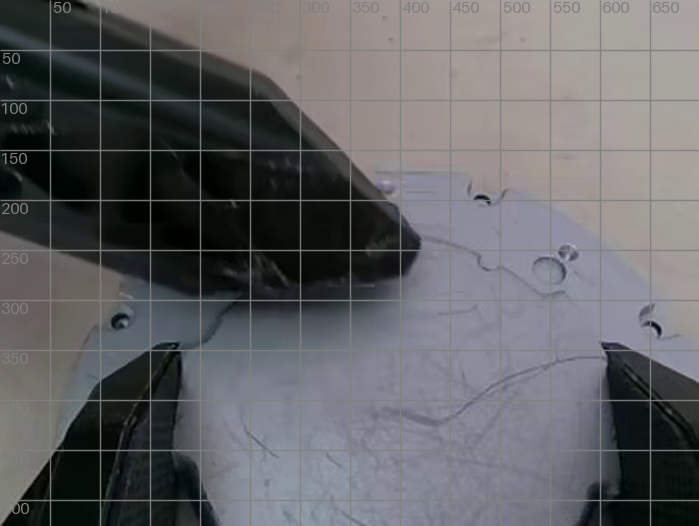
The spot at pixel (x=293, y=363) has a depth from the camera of 10 cm.
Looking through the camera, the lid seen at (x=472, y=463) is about 10 cm away.
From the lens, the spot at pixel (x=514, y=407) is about 10 cm away.
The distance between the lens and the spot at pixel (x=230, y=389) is 10 cm.
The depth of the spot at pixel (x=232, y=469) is 9 cm.
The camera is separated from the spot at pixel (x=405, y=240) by 10 cm.
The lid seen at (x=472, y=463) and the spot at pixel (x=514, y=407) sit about 1 cm from each other.
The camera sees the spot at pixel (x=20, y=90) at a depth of 8 cm.
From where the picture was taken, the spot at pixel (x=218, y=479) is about 9 cm away.
